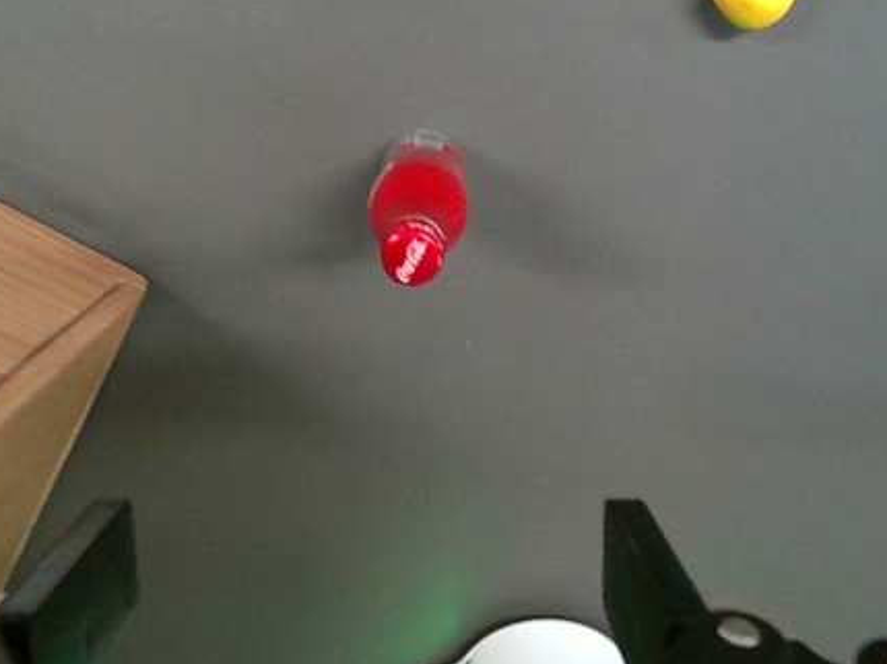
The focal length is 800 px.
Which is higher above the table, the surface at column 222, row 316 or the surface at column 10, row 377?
The surface at column 10, row 377 is higher.
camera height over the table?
The camera is at 50.5 cm.
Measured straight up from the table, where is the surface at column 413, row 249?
Its height is 18.1 cm.
